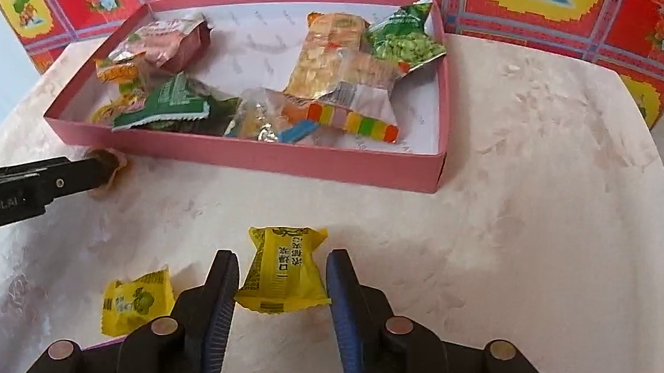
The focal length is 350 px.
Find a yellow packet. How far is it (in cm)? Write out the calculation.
Position in the image: (283, 271)
Edge pixels: (282, 226), (282, 313)
Apparent size = 313 - 226 = 87 px
Actual size ≈ 3.3 cm
Depth = focal length · actual size / apparent size = 350 · 3.3 / 87 = 13.3 cm
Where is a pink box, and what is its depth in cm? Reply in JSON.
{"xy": [255, 158], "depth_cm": 18.7}
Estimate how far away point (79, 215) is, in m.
0.20
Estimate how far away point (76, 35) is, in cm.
37.8
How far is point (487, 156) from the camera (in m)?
0.18
